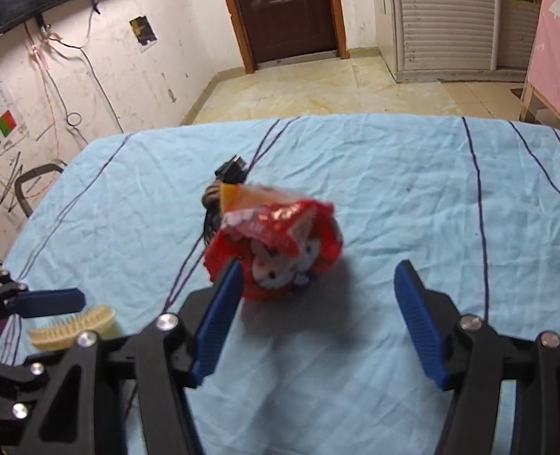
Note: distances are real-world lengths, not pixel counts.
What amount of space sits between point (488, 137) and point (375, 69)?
2.06 metres

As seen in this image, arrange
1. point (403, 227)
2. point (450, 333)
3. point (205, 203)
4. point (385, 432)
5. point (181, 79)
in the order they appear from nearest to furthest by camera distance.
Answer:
point (450, 333)
point (385, 432)
point (403, 227)
point (205, 203)
point (181, 79)

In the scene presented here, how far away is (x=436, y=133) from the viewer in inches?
7.35

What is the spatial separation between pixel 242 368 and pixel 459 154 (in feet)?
0.62

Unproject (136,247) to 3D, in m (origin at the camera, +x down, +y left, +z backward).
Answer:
(0.017, 0.106, -0.198)

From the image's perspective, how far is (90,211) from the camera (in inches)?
9.67

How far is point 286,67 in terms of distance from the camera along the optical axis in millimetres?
2189

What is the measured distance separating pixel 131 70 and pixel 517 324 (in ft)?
5.74

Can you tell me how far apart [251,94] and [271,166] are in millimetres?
2025

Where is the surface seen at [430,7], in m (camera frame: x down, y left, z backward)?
(-1.291, -0.853, -1.190)

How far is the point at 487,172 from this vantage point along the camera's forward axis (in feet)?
0.51

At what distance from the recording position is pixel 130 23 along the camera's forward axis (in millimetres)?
1191

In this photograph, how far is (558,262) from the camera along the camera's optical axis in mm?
106

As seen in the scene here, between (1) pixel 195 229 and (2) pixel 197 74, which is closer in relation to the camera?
(1) pixel 195 229

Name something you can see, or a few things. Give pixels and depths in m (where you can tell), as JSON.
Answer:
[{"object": "blue tablecloth", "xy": [409, 191], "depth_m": 0.167}, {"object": "crumpled red snack wrapper", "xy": [280, 252], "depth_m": 0.124}, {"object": "metal chair", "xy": [18, 185]}]

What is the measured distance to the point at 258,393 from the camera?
0.12 m

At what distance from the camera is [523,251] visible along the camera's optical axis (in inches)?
4.69

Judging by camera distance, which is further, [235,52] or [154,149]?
[235,52]
